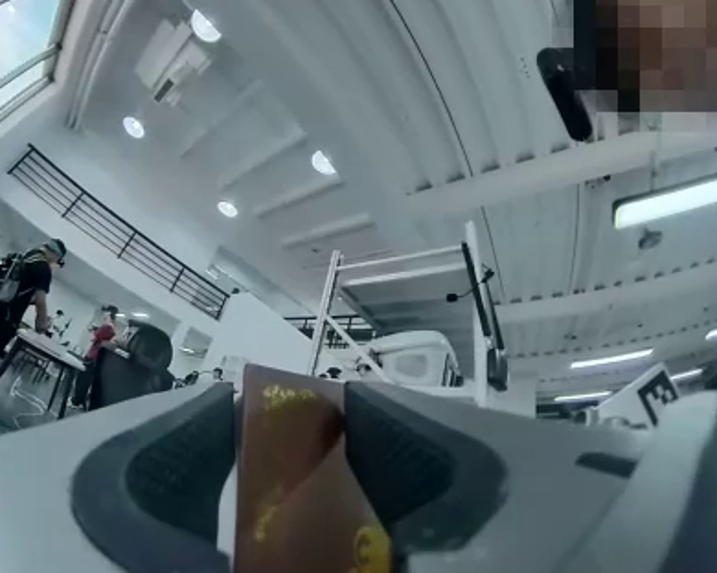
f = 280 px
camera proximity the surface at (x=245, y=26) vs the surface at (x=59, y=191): the surface at (x=245, y=26)
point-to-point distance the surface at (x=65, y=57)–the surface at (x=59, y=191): 2.74m
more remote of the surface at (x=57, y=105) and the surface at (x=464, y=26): the surface at (x=57, y=105)
